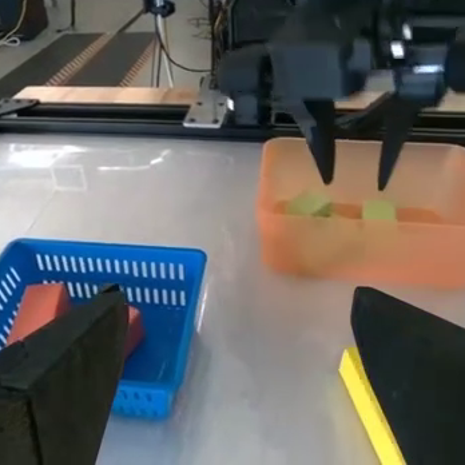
1. Of the yellow block at (352, 370) and the green block at (310, 205), which would the gripper's fingertips have to travel farther to reach?
the green block
2. With the wrist camera held in place, toward which side should the red block at (138, 338) be moved to centre it horizontally in the image?
right
3. Which vertical image direction should the gripper follow to keep its distance from the red block at (138, 338)?
up
